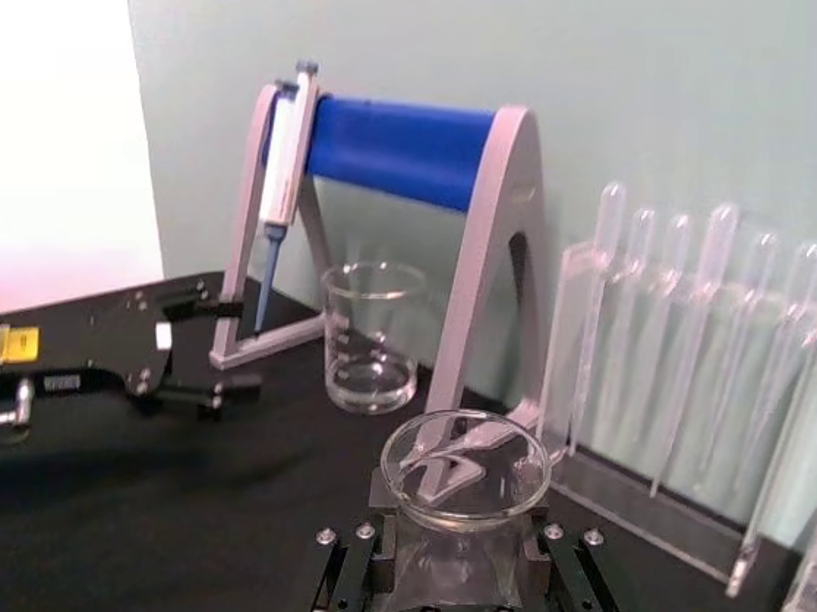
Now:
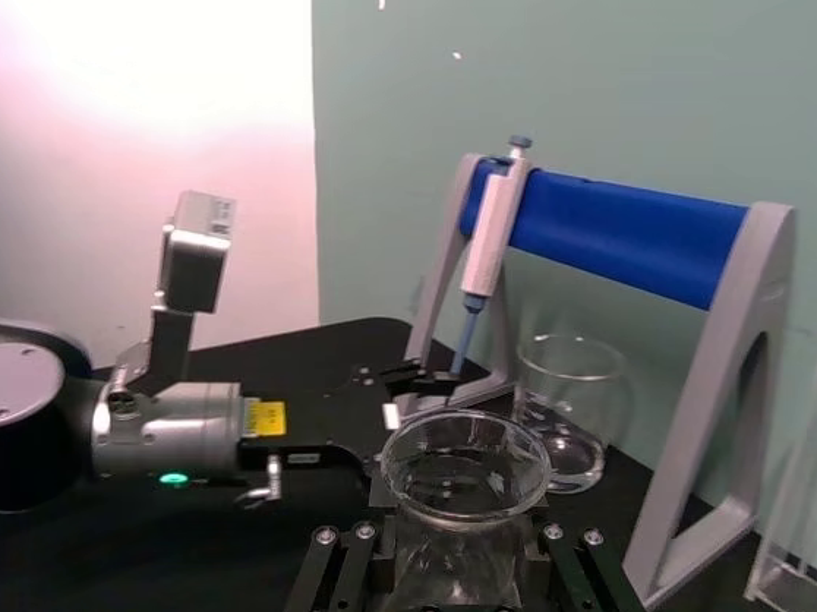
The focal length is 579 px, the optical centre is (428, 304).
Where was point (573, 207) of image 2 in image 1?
[358, 128]
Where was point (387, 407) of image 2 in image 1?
[159, 328]
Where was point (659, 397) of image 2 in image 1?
hidden
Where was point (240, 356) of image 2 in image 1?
[53, 314]
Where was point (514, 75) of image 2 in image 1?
[318, 8]
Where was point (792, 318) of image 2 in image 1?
[561, 226]
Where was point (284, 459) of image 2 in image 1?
[38, 385]
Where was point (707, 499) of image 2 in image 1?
[507, 403]
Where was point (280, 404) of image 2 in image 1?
[34, 330]
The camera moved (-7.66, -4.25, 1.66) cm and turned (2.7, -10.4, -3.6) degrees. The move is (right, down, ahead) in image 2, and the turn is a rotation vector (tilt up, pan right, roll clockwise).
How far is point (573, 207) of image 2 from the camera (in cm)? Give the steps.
Same point in image 1: (358, 128)
Lens distortion: small
With the camera's turn undone = (358, 128) rotated by (-2.7, 10.4, 3.6) degrees = (474, 157)
Parallax in x = 474 - 573 = -99 px
Pixels from centre = 474 - 428 = 46 px
Depth = (focal length × move right - pixels from centre × move ahead) / parallax = (579 × (-7.66) - 46 × 1.66) / (-99) = (-4435.14 - 76.36) / (-99) = -4511.5 / (-99) = 45.6 cm
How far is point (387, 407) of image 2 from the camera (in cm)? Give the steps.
Same point in image 1: (159, 328)
Lens distortion: small
With the camera's turn undone = (159, 328) rotated by (-2.7, 10.4, 3.6) degrees = (276, 340)
Parallax in x = 276 - 387 = -111 px
Pixels from centre = 276 - 428 = -152 px
Depth = (focal length × move right - pixels from centre × move ahead) / parallax = (579 × (-7.66) - (-152) × 1.66) / (-111) = (-4435.14 - (-252.32)) / (-111) = -4182.82 / (-111) = 37.7 cm
